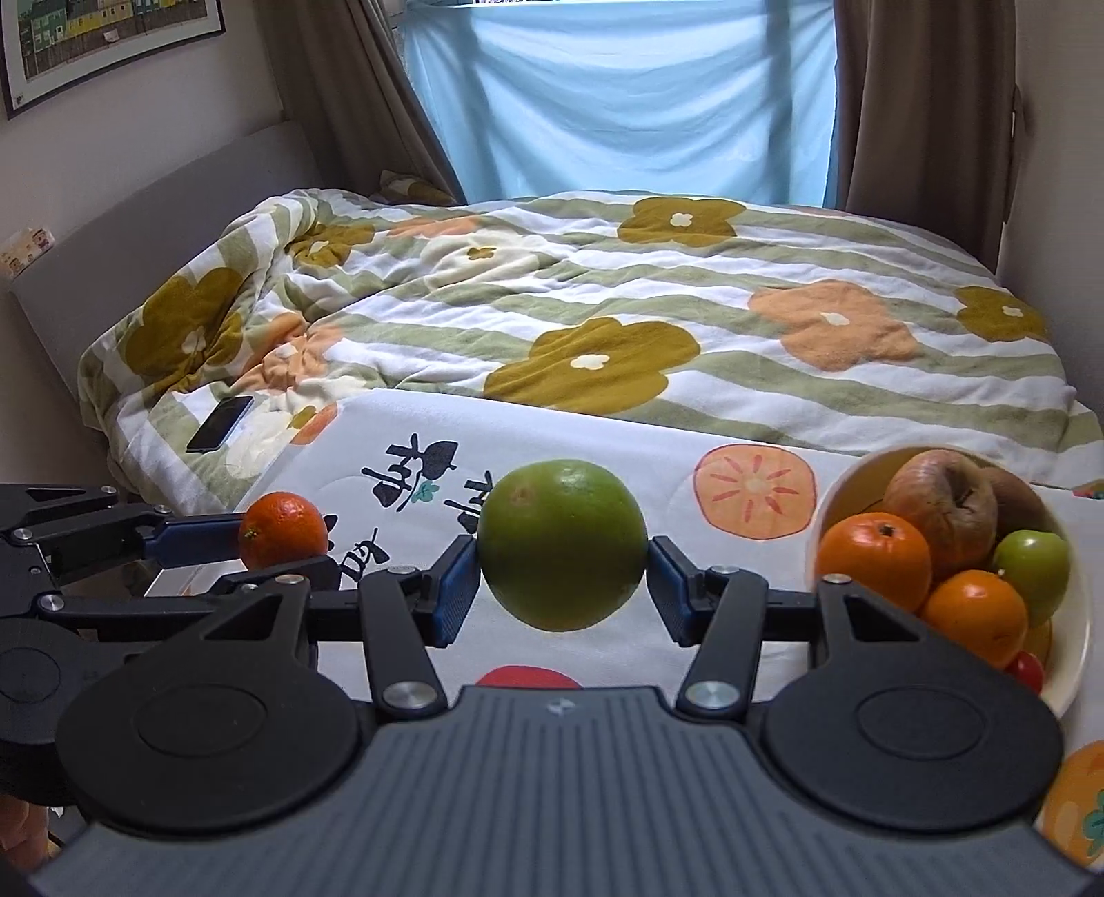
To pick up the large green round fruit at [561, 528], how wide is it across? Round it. 4 centimeters
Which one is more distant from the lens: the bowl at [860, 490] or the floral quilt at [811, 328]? The floral quilt
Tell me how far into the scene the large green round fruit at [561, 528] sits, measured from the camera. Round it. 12 centimeters
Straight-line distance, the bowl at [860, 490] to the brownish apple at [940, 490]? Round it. 6 centimeters
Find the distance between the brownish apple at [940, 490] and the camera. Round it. 20 centimeters
